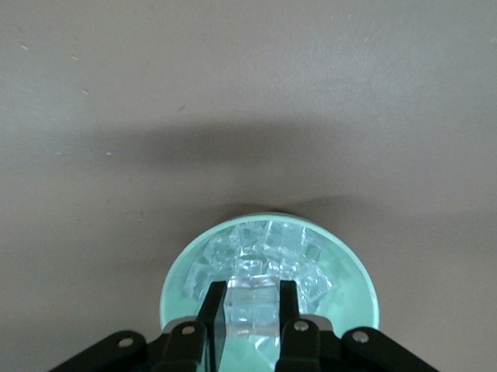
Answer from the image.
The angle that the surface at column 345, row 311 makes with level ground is 43°.
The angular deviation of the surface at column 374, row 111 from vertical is 90°.
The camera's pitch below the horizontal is 76°.
